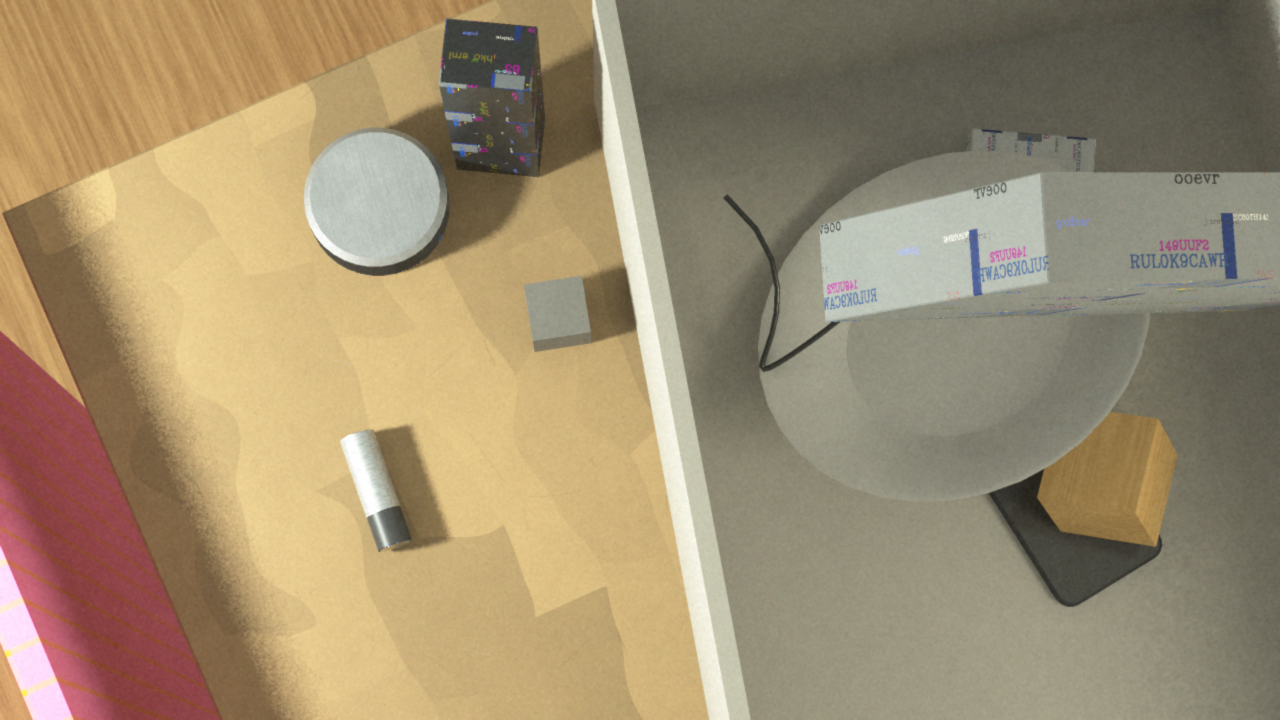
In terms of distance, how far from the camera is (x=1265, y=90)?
5.345ft

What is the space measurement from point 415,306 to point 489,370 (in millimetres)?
59

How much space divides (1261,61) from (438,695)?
24.10 inches

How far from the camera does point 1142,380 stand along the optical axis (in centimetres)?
164.8

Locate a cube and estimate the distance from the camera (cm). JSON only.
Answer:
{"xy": [1113, 481], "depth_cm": 155.3}

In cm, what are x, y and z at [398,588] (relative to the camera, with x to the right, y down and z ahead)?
(-14.2, 13.5, 162.3)

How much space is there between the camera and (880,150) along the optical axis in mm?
1672

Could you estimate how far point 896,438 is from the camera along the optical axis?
5.175 feet

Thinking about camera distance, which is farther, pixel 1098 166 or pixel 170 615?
pixel 170 615

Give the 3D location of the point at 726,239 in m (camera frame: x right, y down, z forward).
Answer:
(0.052, -0.073, 1.661)

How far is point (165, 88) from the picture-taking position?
2386 mm

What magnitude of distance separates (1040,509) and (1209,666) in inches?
5.30

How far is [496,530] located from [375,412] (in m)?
0.101

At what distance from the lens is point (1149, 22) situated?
1689 mm

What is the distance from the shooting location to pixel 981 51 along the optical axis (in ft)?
5.527

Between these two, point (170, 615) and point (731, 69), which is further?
point (170, 615)

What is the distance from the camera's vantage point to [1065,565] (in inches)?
63.71
